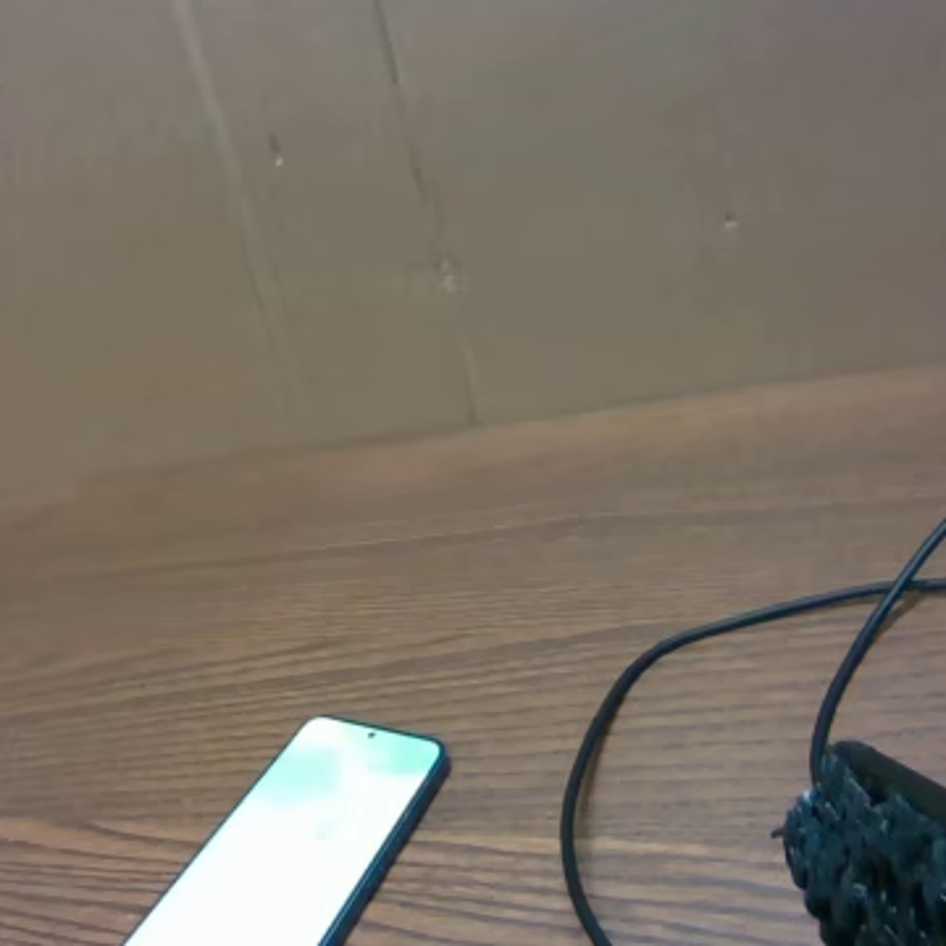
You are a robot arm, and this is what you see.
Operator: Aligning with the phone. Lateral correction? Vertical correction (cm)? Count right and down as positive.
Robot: [-4.6, 19.5]
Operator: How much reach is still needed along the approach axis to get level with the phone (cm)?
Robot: 14.8
